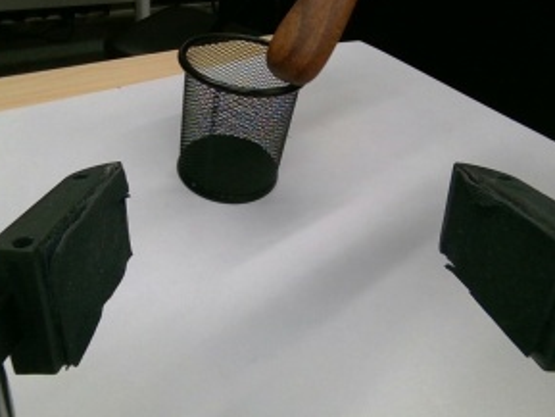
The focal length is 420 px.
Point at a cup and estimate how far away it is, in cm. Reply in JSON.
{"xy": [237, 98], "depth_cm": 26.1}
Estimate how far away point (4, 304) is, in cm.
6.8
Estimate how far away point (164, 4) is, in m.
2.338
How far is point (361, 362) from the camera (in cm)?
23.9
